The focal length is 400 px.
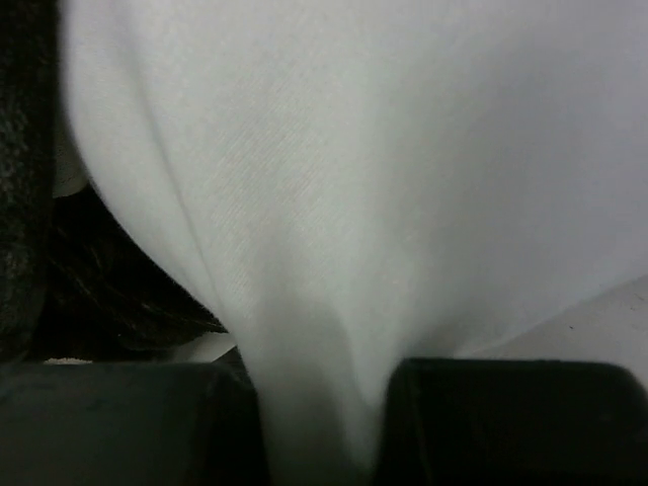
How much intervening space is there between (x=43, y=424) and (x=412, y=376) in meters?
0.029

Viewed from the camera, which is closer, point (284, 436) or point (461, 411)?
point (461, 411)

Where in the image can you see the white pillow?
(344, 182)

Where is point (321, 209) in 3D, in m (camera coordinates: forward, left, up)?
(0.078, 0.000, 0.006)

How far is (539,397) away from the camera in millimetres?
32

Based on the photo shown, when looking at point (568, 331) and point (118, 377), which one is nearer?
point (118, 377)

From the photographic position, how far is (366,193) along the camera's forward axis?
77mm

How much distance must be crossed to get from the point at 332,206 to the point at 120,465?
5.7 centimetres

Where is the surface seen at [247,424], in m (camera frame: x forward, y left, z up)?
(0.045, 0.008, -0.021)

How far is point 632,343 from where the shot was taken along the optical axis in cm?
18.2

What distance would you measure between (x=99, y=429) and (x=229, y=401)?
11 millimetres

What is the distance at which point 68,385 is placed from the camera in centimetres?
3.2

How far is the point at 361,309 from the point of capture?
78 millimetres

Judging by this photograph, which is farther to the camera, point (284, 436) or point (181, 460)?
point (284, 436)

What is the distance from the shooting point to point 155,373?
0.109 ft

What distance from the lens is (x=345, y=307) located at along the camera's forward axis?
0.078m

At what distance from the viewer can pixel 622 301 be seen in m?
0.185
